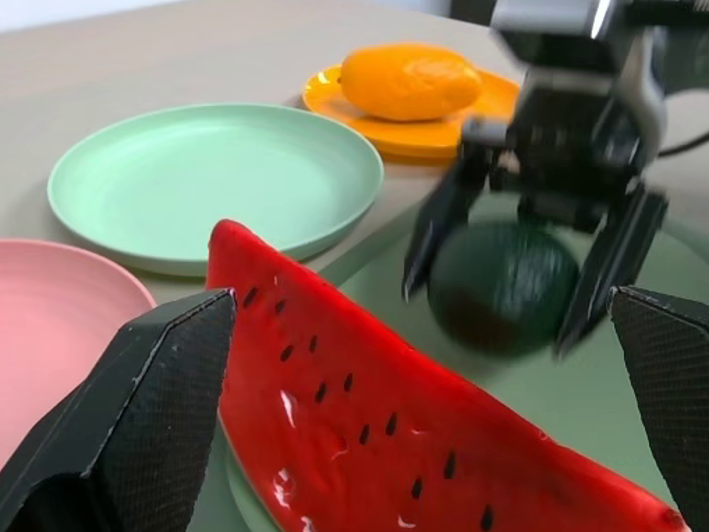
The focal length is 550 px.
Query: From the camera, how far is the yellow fruit near (411, 80)? Reply in plain English.
Result: Roughly 41.2 centimetres from the viewpoint.
Query: From the camera, how far is the surface at (702, 496)? Reply in plain English.
Result: Roughly 7.3 centimetres from the viewpoint.
Query: From the camera, how far is the surface at (452, 195)? Reply in plain English.
Result: Roughly 22.7 centimetres from the viewpoint.
Query: From the camera, how far is the surface at (414, 407)? Reply in plain English.
Result: Roughly 13.4 centimetres from the viewpoint.
Query: From the camera, how far is the surface at (497, 468)? Reply in plain English.
Result: Roughly 12.0 centimetres from the viewpoint.
